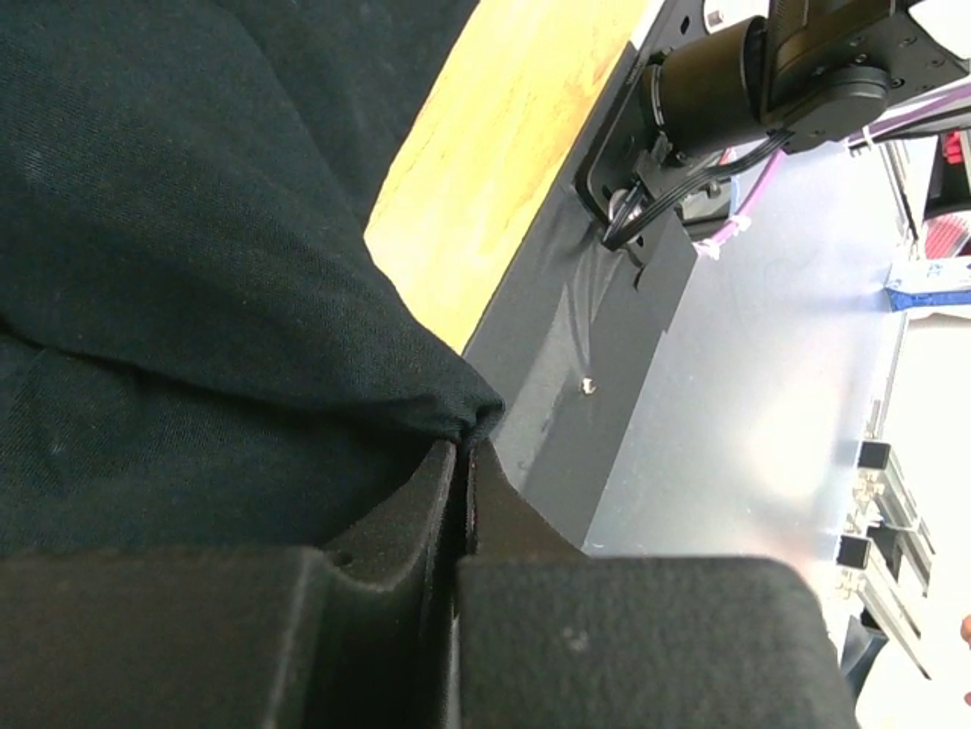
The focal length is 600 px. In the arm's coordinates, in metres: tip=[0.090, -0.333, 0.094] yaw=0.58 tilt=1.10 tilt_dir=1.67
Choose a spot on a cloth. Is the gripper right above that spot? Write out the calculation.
Cloth: pixel (220, 378)
Spot straight below the gripper: (311, 422)
Gap right in the picture ≈ -0.046 m
Gap up in the picture ≈ 0.015 m
Picture right, in the arm's axes = (cos(yaw), sin(yaw)) = (cos(0.58), sin(0.58)) = (0.836, 0.548)
Picture up, in the arm's axes = (-sin(yaw), cos(yaw)) = (-0.548, 0.836)
Move = gap right · picture right + gap up · picture up = -0.046 · (0.836, 0.548) + 0.015 · (-0.548, 0.836) = (-0.047, -0.013) m
Target = tip + move = (0.090, -0.333) + (-0.047, -0.013) = (0.043, -0.346) m
Length of the move = √((-0.047)² + (-0.013)²) = 0.049 m
Lined up (within 0.02 m)? 0.049 ≥ 0.02, so no
